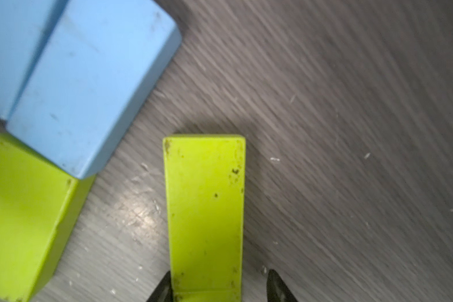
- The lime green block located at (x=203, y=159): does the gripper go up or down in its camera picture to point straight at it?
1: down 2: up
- 2
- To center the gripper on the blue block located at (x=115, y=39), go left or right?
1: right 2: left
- 2
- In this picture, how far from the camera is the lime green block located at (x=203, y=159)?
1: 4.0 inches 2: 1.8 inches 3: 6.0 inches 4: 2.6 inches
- 4
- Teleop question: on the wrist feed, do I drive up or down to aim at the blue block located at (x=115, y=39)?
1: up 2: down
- 1
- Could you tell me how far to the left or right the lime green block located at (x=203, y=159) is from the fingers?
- 0.3 inches to the left
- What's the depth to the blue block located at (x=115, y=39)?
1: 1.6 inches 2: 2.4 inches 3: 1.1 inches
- 2
